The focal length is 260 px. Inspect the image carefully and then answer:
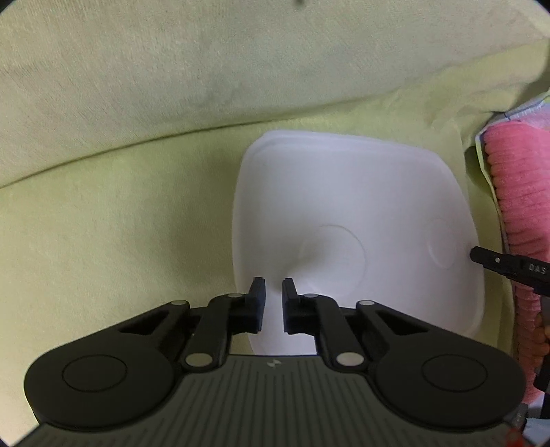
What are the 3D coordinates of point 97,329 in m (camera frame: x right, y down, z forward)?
(-0.114, 0.067, 0.124)

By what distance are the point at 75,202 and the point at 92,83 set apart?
8.5 centimetres

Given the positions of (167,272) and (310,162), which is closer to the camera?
(167,272)

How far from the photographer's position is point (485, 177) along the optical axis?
27.3 centimetres

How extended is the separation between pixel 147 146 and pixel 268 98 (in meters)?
0.10

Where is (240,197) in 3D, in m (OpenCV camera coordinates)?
(-0.025, -0.018, 0.174)

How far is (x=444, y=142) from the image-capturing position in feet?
0.84

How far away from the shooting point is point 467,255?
0.22 m

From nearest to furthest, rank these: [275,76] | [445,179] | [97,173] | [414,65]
1. [97,173]
2. [275,76]
3. [414,65]
4. [445,179]

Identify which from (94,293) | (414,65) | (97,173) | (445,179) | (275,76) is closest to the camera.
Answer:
(94,293)

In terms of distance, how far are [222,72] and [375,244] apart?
17.4 cm

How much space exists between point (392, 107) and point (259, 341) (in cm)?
26.1

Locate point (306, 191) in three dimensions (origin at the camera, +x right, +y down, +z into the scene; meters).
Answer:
(0.021, -0.023, 0.184)

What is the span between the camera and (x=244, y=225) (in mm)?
169

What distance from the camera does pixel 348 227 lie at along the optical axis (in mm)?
189

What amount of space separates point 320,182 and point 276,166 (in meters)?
0.04

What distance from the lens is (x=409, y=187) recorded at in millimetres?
213

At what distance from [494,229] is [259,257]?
30.5 cm

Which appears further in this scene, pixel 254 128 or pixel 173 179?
pixel 254 128

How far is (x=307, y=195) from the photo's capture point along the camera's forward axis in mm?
183

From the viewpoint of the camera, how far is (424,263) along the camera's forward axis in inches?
7.98

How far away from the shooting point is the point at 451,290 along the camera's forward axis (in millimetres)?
203
